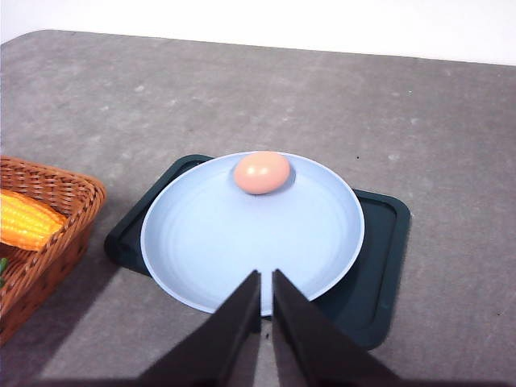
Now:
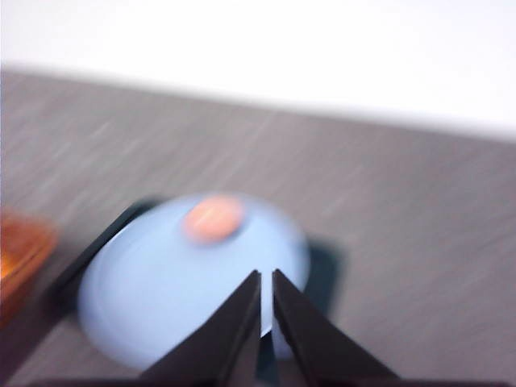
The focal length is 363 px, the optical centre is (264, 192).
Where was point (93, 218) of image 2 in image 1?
[141, 174]
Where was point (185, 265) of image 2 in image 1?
[237, 219]
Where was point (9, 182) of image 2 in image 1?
[57, 140]
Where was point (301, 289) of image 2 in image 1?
[362, 243]
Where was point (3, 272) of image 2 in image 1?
[58, 227]
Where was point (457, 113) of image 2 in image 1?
out of view
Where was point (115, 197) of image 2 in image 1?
[161, 152]
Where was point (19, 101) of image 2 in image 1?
[60, 61]
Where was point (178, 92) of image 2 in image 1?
[217, 43]
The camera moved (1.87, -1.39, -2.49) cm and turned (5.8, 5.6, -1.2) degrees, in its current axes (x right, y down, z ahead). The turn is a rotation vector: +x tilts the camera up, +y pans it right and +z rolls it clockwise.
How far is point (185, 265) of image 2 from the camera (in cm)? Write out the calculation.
Same point in image 1: (237, 219)
Lens distortion: small
With the camera's turn undone = (237, 219) rotated by (-5.8, -5.6, 1.2) degrees = (199, 256)
Parallax in x = 199 - 185 = 14 px
Pixels from centre = 199 - 264 = -65 px
Depth = (focal length × move right - pixels from centre × move ahead) / parallax = (363 × 1.87 - (-65) × (-2.49)) / 14 = (678.81 - 161.85) / 14 = 516.96 / 14 = 36.9 cm
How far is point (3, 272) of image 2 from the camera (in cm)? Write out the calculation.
Same point in image 1: (58, 227)
Lens distortion: small
With the camera's turn undone = (58, 227) rotated by (-5.8, -5.6, 1.2) degrees = (3, 263)
Parallax in y = 263 - 272 = -9 px, too small to triangulate
Estimated depth ≈ 34.7 cm
